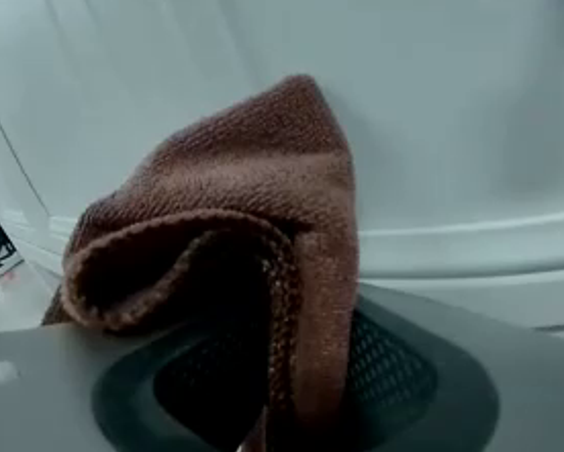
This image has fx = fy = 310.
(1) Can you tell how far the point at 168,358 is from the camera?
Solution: That's 8.0 centimetres.
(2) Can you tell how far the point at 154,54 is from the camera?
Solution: That's 8.9 centimetres.
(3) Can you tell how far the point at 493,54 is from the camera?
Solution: That's 5.3 centimetres.
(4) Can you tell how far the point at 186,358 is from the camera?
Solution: That's 8.4 centimetres.
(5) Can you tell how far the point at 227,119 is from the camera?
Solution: That's 8.9 centimetres.
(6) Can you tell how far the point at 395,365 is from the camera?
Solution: That's 8.1 centimetres.
